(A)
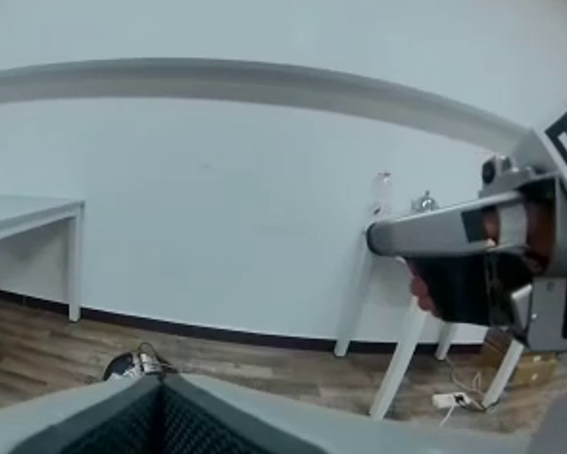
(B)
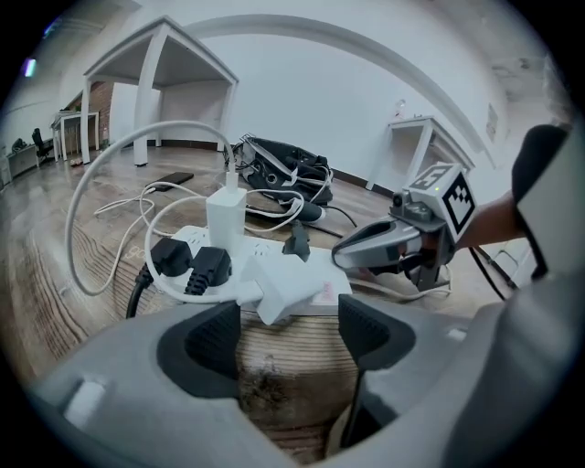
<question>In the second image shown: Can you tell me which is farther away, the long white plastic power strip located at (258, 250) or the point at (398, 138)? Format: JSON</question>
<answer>{"value": "point at (398, 138)"}</answer>
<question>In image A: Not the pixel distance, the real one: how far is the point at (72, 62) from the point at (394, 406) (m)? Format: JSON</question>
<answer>{"value_m": 2.36}</answer>
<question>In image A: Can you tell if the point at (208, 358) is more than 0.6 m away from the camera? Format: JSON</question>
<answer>{"value": true}</answer>
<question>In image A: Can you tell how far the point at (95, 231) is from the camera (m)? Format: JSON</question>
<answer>{"value_m": 1.37}</answer>
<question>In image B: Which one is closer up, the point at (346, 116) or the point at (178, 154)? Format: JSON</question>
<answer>{"value": "point at (178, 154)"}</answer>
